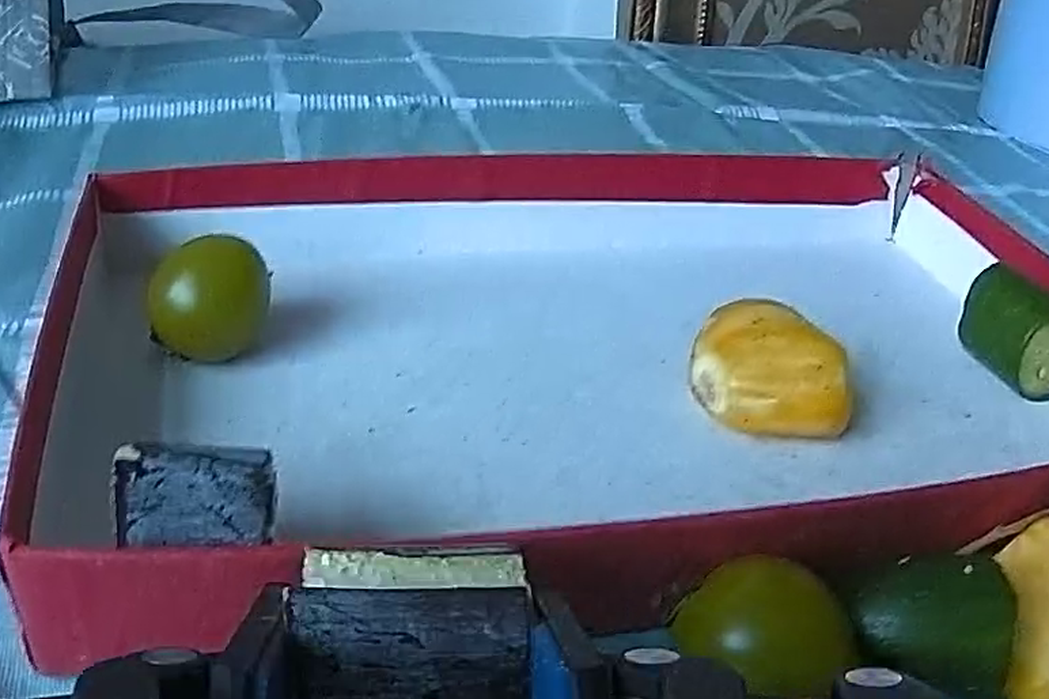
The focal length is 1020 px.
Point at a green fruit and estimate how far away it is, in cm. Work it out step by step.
Pixel: (212, 284)
Edge pixels: (207, 235), (207, 362)
Size in pixels = 362 − 235 = 127 px
Actual size ≈ 3.4 cm
Depth = focal length × actual size / size in pixels = 1020 × 3.4 / 127 = 27.3 cm
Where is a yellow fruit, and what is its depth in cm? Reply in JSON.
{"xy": [771, 370], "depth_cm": 26.1}
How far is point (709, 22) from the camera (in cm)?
77.7
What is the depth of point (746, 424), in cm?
26.2
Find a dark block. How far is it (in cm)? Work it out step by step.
Pixel: (166, 492)
Edge pixels: (113, 495), (275, 495)
Size in pixels = 275 − 113 = 162 px
Actual size ≈ 3.0 cm
Depth = focal length × actual size / size in pixels = 1020 × 3.0 / 162 = 18.9 cm
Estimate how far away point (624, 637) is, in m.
0.197
